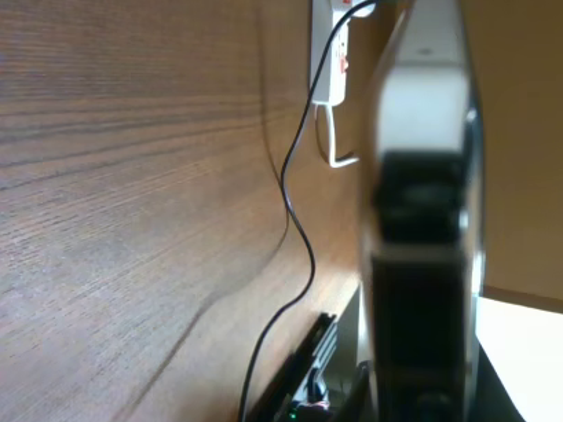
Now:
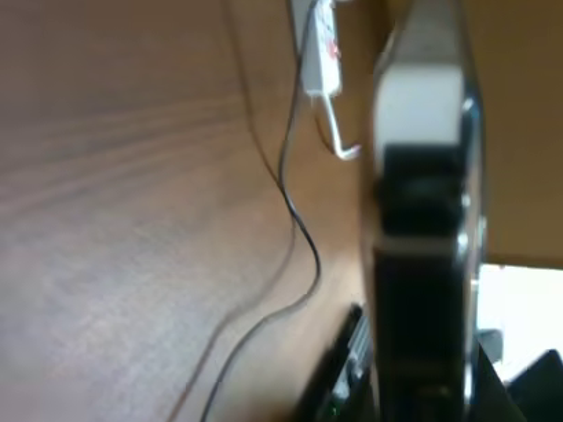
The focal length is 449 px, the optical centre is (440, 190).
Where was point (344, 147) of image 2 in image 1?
[338, 158]
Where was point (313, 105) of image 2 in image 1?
[316, 113]
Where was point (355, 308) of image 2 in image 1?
[324, 317]
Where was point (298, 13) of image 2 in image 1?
[316, 25]
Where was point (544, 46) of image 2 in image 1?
[540, 90]
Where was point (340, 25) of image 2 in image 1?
[353, 42]
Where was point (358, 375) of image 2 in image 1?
[320, 385]
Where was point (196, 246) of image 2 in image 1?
[192, 233]
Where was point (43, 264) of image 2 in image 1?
[57, 229]
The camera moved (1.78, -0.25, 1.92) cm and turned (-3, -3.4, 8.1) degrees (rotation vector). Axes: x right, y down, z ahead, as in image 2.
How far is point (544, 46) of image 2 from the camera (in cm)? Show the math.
Same point in image 1: (540, 90)
Lens distortion: small
Without the rotation = (540, 90) rotated by (3, 3.4, -8.1) degrees = (553, 48)
Shift in x = 553 − 544 = 9 px, too small to triangulate
Depth ≈ 77.1 cm
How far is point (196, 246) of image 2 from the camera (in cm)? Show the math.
Same point in image 1: (192, 233)
Lens distortion: small
Without the rotation = (192, 233) rotated by (3, 3.4, -8.1) degrees = (233, 240)
Shift in x = 233 − 196 = 37 px
Pixels from centre = 233 − 440 = -207 px
Depth = (focal length × move right − pixels from centre × move ahead) / shift = (449 × 1.78 − (-207) × 1.92) / 37 = (799.22 − (-397.44)) / 37 = 1196.66 / 37 = 32.3 cm
